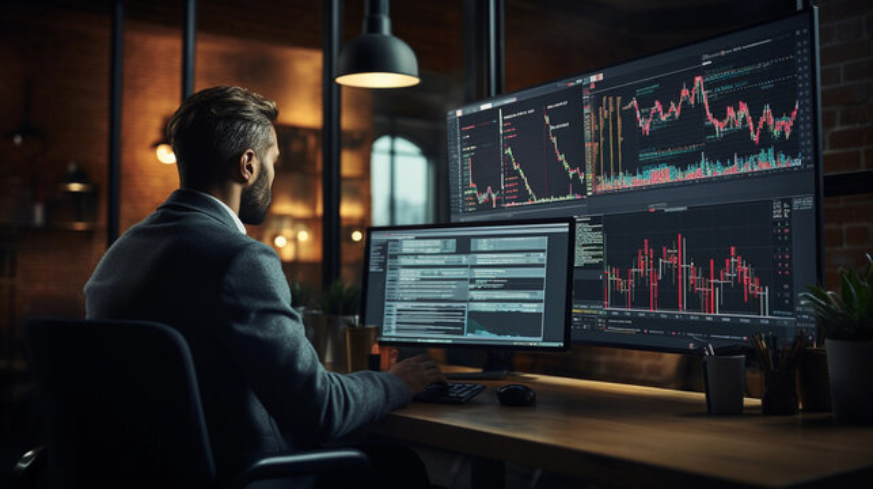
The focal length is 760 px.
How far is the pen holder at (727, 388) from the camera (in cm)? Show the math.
Edges: (724, 355), (724, 415)
Actual span ≈ 12.2 cm
Span in the image = 415 − 355 = 60 px
Depth = focal length × actual span / span in the image = 760 × 12.2 / 60 = 154.5 cm
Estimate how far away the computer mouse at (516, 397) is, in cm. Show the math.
Edges: (496, 395), (536, 395)
Actual span ≈ 8.9 cm
Span in the image = 536 − 496 = 40 px
Depth = focal length × actual span / span in the image = 760 × 8.9 / 40 = 169.1 cm
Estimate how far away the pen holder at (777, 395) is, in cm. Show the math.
Edges: (779, 370), (779, 415)
Actual span ≈ 9.2 cm
Span in the image = 415 − 370 = 45 px
Depth = focal length × actual span / span in the image = 760 × 9.2 / 45 = 155.4 cm
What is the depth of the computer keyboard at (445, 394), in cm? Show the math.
Edges: (415, 400), (484, 386)
Actual span ≈ 16.1 cm
Span in the image = √((484 − 415)² + (400 − 386)²) = 70 px
Depth = focal length × actual span / span in the image = 760 × 16.1 / 70 = 174.8 cm
